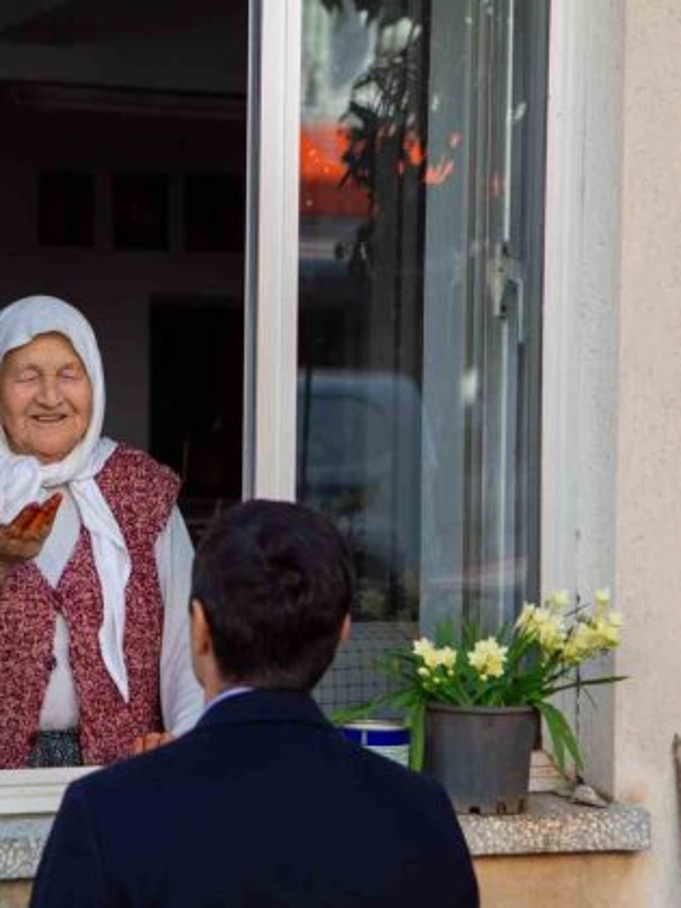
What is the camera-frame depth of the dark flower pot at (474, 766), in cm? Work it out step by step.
Opposite edges: (424, 746), (537, 746)
True span across the view ≈ 20.3 cm
Span in pixels = 537 − 424 = 113 px
Focal length ≈ 2180 px
Distance = focal length × true span / span in pixels = 2180 × 20.3 / 113 = 391.6 cm
